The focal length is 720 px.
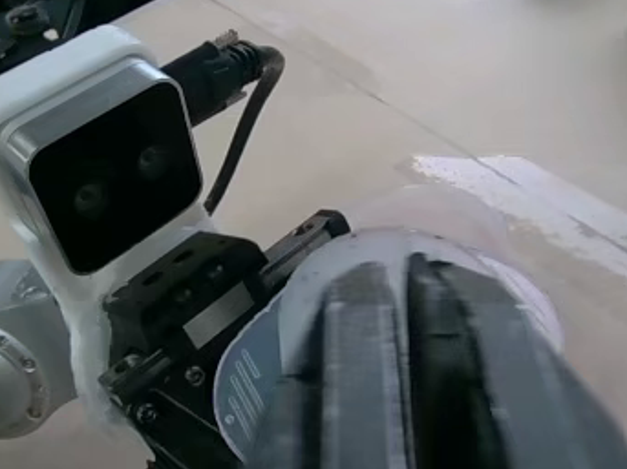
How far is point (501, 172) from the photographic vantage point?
410mm

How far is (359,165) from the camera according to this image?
0.450 meters

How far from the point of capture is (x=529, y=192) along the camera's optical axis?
0.392 meters

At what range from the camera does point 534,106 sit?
17.48 inches

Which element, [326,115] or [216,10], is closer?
[326,115]

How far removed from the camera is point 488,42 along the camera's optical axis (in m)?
0.507

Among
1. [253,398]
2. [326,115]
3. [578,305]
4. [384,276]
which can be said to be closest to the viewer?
[384,276]

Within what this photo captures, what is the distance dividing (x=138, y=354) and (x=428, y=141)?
0.303 meters

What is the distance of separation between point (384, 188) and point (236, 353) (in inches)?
11.35

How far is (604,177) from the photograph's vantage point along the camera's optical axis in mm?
385

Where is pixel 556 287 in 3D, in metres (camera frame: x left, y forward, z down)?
(-0.117, 0.343, 0.026)

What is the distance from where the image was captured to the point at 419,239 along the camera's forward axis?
134 mm

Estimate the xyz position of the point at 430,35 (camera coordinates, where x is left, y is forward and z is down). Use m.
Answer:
(-0.087, 0.534, -0.147)

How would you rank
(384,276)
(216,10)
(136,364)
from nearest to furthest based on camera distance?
(384,276)
(136,364)
(216,10)

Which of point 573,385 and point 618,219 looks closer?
point 573,385

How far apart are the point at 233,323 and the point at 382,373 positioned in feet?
0.358

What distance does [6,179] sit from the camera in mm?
162

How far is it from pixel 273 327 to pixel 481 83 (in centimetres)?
37.3

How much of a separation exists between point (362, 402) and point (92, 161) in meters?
0.110

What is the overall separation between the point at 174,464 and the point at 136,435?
0.016 metres

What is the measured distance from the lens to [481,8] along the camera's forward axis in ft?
1.777

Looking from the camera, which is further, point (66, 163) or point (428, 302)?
point (66, 163)

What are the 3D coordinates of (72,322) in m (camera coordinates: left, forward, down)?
(0.064, 0.194, 0.024)
